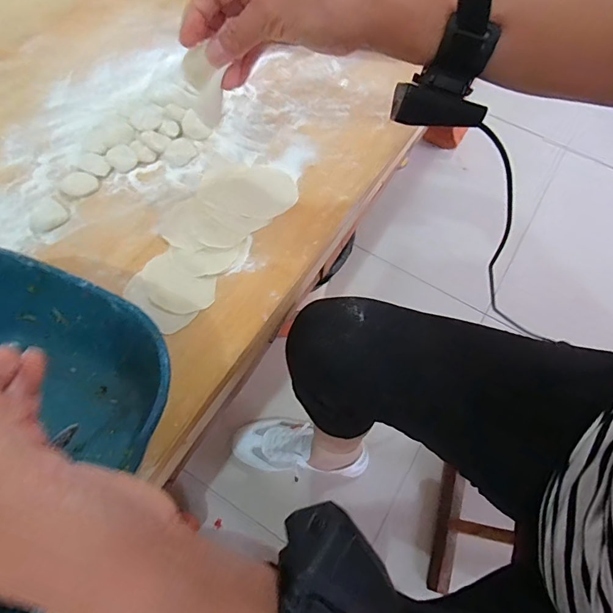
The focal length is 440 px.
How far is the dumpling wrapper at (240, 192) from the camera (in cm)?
43.9
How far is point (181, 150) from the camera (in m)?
0.454
